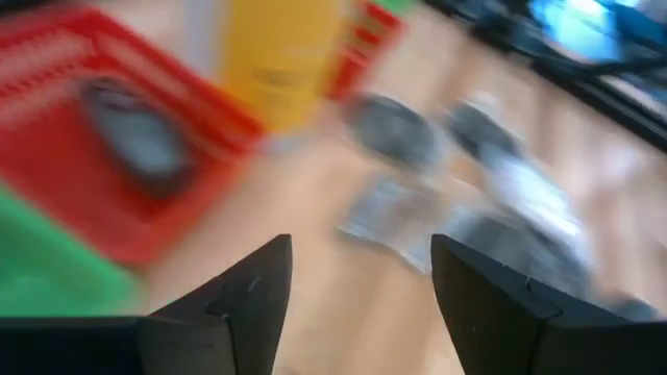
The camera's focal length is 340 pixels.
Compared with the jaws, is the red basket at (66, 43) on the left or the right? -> Left
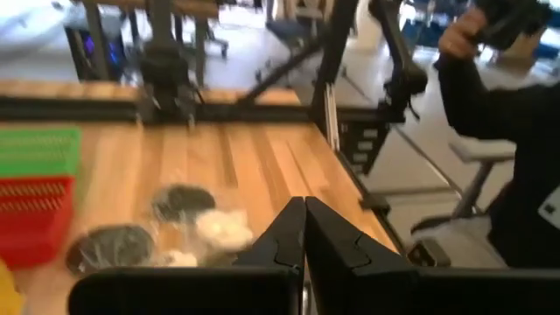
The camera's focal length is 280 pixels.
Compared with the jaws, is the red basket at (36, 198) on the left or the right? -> Left
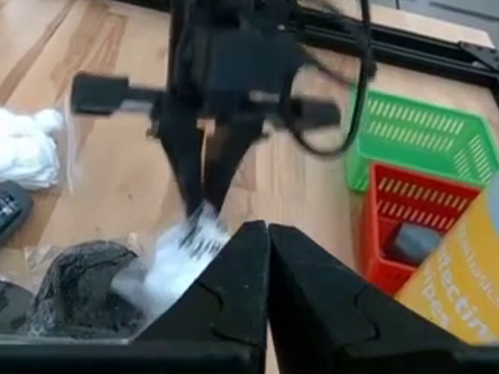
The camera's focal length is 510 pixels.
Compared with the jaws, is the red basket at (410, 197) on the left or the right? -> Right
